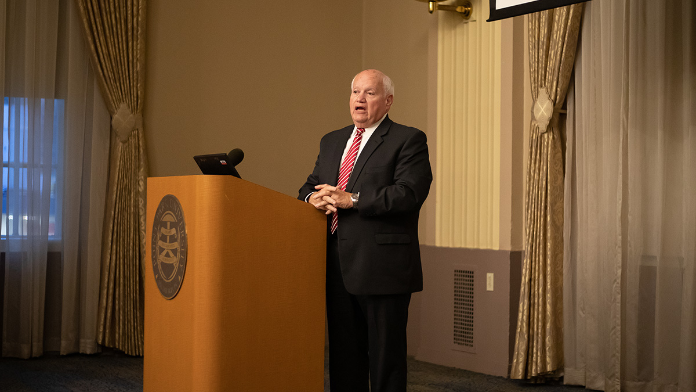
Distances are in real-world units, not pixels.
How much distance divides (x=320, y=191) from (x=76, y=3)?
9.36 feet

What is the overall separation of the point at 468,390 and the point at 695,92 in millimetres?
1965

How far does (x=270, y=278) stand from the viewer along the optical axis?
2.04 m

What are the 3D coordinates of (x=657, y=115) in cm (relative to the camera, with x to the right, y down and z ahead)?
(161, -42, 324)

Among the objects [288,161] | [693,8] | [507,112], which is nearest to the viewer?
[693,8]

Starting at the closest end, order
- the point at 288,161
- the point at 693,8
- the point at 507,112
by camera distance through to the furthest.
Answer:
the point at 693,8, the point at 507,112, the point at 288,161

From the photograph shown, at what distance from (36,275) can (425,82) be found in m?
2.95

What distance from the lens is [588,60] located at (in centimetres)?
360

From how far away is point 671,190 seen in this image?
3.24 meters

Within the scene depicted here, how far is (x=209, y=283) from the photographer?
188cm

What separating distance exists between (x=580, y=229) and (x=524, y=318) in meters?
0.61

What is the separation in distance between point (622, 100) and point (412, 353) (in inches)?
87.8

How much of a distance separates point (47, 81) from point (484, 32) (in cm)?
288

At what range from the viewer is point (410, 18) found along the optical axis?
15.4ft

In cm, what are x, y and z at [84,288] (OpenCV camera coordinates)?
(-175, 61, 415)

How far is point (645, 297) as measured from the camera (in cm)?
328

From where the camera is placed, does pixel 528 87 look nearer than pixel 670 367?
No

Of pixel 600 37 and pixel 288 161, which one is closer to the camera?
pixel 600 37

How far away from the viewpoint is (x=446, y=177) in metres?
4.30

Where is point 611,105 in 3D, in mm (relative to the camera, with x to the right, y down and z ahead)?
(1440, -494, 3404)

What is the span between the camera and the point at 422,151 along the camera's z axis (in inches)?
92.1

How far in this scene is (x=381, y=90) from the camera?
2.37 metres

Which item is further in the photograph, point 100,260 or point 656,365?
point 100,260
